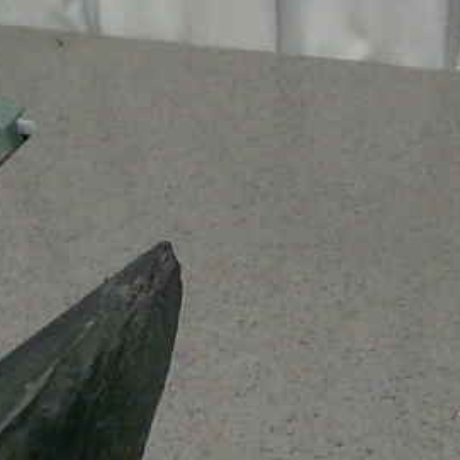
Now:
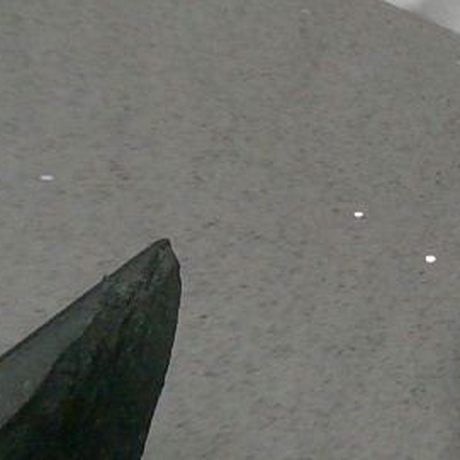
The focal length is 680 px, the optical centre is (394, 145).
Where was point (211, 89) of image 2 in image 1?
[229, 156]
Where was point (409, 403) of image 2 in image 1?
[459, 322]
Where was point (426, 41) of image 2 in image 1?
[385, 79]
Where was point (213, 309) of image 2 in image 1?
[289, 300]
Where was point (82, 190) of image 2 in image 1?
hidden
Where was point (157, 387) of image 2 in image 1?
on the gripper
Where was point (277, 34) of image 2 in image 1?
[266, 105]
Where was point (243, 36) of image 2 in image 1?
[240, 114]
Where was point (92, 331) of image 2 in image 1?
on the gripper
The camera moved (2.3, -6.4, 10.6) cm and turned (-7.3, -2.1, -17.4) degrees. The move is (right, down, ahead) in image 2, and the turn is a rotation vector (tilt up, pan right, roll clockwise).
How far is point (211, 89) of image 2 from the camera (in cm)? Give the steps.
Same point in image 1: (229, 156)
Lens distortion: small
Corrected for the turn = (229, 156) rotated by (7.3, 2.1, 17.4) degrees = (271, 24)
Shift in y = 24 − 89 = -65 px
Pixels from centre = 24 − 145 = -121 px
Depth = (focal length × move down − pixels from centre × move ahead) ÷ shift = (680 × (-6.4) − (-121) × 10.6) ÷ (-65) = (-4352 − (-1282.6)) ÷ (-65) = -3069.4 ÷ (-65) = 47.2 cm
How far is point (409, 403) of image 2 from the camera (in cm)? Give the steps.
Same point in image 1: (459, 322)
Lens distortion: small
Corrected for the turn = (459, 322) rotated by (7.3, 2.1, 17.4) degrees = (440, 248)
Shift in y = 248 − 403 = -155 px
Pixels from centre = 248 − 145 = 103 px
Depth = (focal length × move down − pixels from centre × move ahead) ÷ shift = (680 × (-6.4) − 103 × 10.6) ÷ (-155) = (-4352 − 1091.8) ÷ (-155) = -5443.8 ÷ (-155) = 35.1 cm
